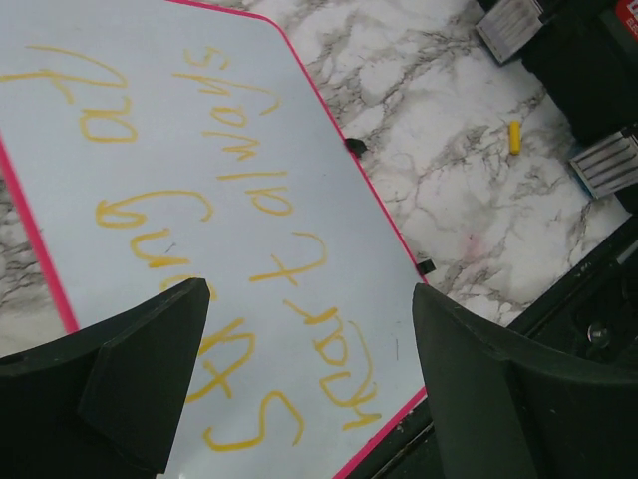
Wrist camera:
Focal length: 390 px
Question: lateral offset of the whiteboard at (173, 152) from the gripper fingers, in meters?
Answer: left 0.102

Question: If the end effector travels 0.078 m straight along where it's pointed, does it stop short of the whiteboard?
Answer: Yes.

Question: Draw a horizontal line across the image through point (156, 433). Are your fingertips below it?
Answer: No.

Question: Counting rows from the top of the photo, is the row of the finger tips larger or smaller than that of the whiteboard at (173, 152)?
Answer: Larger.

